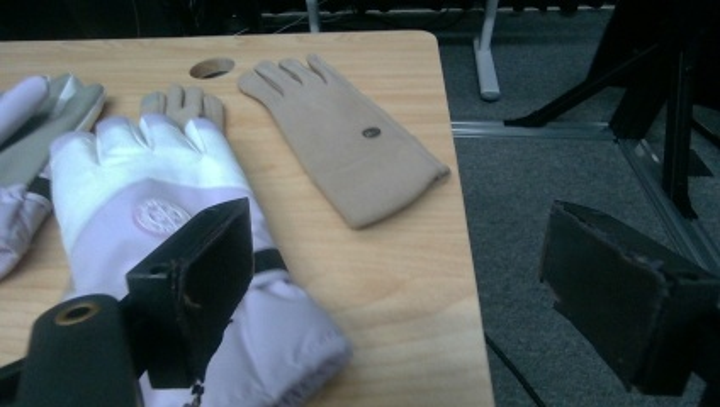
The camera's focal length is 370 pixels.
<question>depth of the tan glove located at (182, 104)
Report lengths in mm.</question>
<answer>About 334 millimeters.</answer>
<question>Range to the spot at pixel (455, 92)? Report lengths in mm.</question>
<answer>Roughly 1446 millimeters from the viewpoint.</answer>
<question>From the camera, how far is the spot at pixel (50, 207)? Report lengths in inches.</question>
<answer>That's 10.1 inches.</answer>
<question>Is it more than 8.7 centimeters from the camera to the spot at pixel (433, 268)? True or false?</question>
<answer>true</answer>
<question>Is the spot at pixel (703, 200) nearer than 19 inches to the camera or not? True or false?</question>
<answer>false</answer>
